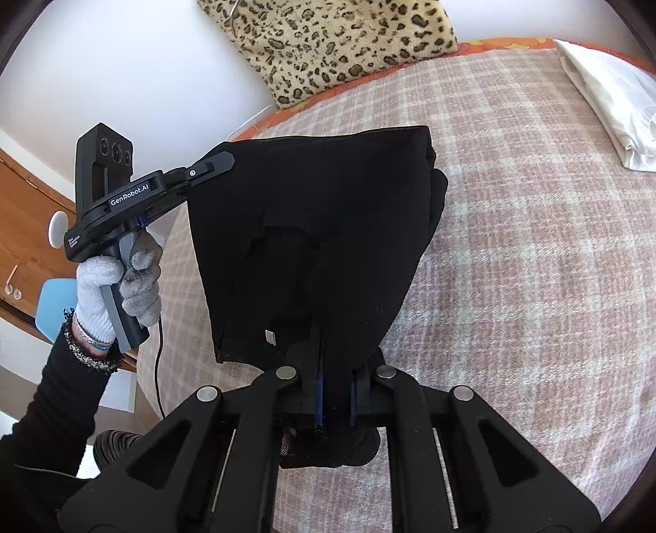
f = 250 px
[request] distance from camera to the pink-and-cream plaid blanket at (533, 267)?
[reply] About 12.5 centimeters
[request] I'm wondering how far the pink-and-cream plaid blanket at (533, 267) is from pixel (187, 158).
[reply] About 94.7 centimeters
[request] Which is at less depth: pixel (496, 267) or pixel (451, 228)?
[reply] Pixel (496, 267)
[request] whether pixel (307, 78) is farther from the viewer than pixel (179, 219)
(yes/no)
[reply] No
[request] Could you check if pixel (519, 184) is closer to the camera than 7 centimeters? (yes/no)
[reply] No
